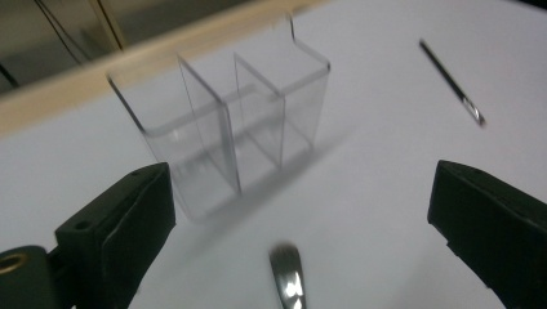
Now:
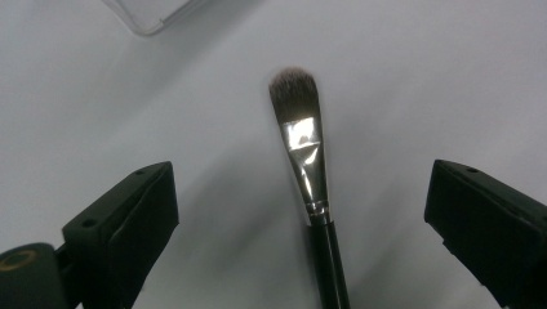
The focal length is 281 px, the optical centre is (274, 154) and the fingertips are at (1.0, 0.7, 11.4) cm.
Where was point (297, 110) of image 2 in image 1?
[287, 267]
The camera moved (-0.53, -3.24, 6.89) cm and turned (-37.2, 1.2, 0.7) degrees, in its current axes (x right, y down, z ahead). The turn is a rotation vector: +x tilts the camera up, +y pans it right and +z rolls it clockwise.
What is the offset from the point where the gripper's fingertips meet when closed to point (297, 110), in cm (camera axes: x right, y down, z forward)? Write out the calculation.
In image 1: (287, 267)
Lens distortion: small
With the camera's turn undone = (287, 267) rotated by (37.2, -1.2, -0.7) degrees = (281, 77)
Parallax in y = 77 − 110 = -33 px
Pixels from centre = 77 − 154 = -77 px
Depth = (focal length × move down − pixels from centre × move ahead) ÷ parallax = (281 × (-3.24) − (-77) × 6.89) ÷ (-33) = (-910.44 − (-530.53)) ÷ (-33) = -379.91 ÷ (-33) = 11.5 cm
Right of the camera = (x − centre x) × depth ÷ focal length = (297 − 274) × 11.5 ÷ 281 = 0.9 cm
Down from the camera = (y − centre y) × depth ÷ focal length = (110 − 154) × 11.5 ÷ 281 = -1.8 cm
Offset = (right, down, depth) − fingertips = (0.9, -1.8, 11.5) − (1.0, 0.7, 11.4) = (-0.1, -2.5, 0.1) cm
Is that point where the fingertips would close? no
